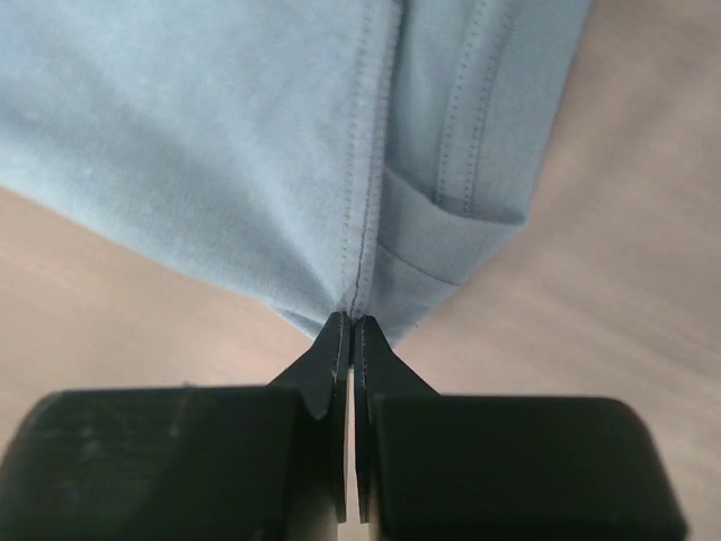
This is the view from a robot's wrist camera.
For point (239, 69) versus point (198, 193), closer to the camera is point (239, 69).
Measured in 3D, the distance from point (36, 74) to point (646, 203) is 19.6 centimeters.
The z-distance from the camera to point (82, 294) is 18.1 centimeters.
Measured from the camera, point (646, 203) is 13.4 centimeters away.
Of the two, point (36, 74) and point (56, 275), the farther is point (56, 275).
The camera's distance to point (317, 129) comes out to 13.5 centimeters.
Taking depth into account, point (239, 69) and point (56, 275) are 11.7 centimeters apart.
As the crow flies, point (82, 294) to point (198, 193) is 7.6 centimeters.
